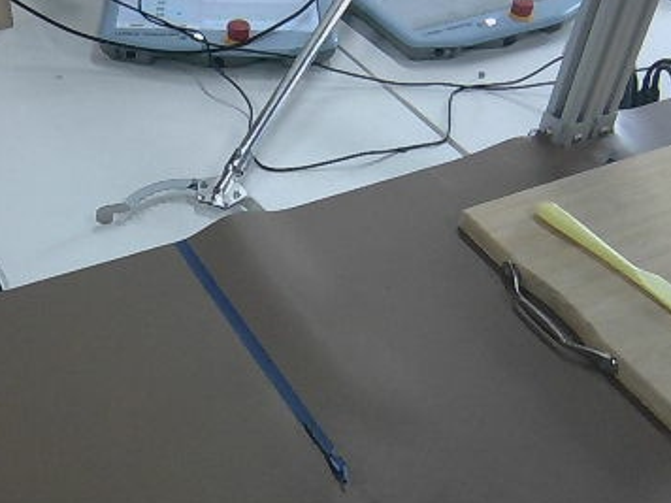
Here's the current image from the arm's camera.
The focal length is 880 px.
Prompt: Tell me the distance from the camera to the spot at x=149, y=458. Give it in m. Number only.
Response: 0.520

Prompt: Is the spot at x=506, y=168 more remote from the camera than the spot at x=532, y=358?
Response: Yes.

Prompt: Tell me the distance from the camera to the spot at x=16, y=223. Give it in m. Number only.
Response: 0.833

Prompt: At what distance from the camera does the spot at x=315, y=213 appear (m)? Number only.
Response: 0.723

Prompt: Camera-wise, the spot at x=210, y=341 or the spot at x=636, y=255, which is closer?
Response: spot at x=210, y=341

